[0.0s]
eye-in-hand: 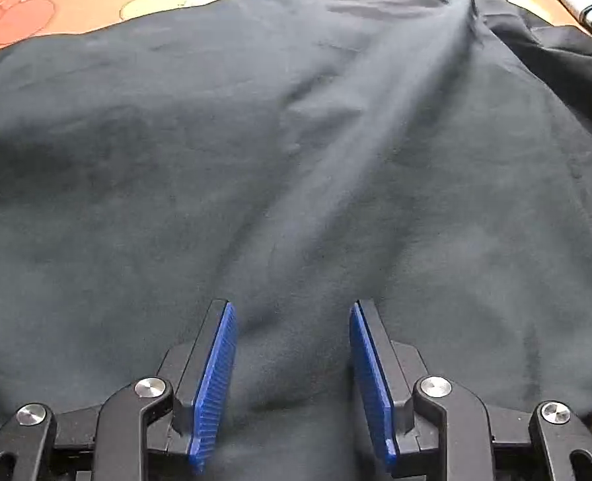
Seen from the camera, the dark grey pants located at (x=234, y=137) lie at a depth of fifteen centimetres.
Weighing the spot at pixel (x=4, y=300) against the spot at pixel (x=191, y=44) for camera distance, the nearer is the spot at pixel (x=4, y=300).
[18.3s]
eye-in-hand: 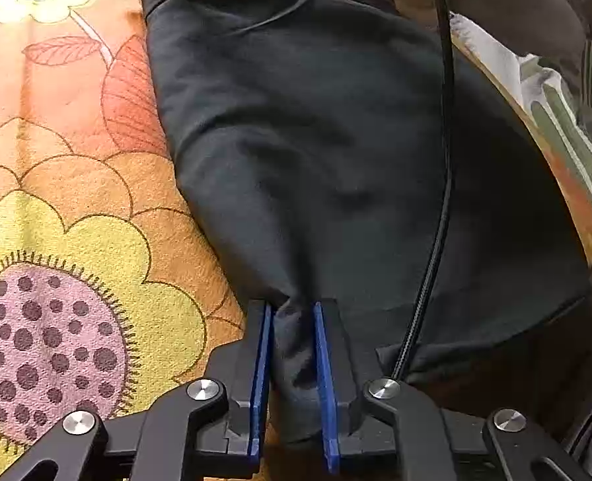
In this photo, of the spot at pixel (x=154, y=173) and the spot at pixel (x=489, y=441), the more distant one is the spot at pixel (x=154, y=173).
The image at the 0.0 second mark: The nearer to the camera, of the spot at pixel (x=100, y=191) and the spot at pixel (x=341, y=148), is the spot at pixel (x=100, y=191).
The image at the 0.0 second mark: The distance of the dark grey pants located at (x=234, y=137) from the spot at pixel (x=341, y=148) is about four centimetres.
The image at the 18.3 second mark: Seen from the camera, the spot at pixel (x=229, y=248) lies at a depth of thirteen centimetres.
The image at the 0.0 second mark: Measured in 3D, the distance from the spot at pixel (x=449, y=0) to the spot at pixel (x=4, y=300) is twenty-nine centimetres.
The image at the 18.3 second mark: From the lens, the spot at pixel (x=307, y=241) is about fourteen centimetres away.
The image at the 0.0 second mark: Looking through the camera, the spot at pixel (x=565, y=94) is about twenty-one centimetres away.
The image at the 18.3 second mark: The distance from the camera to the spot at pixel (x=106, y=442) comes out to seven centimetres.
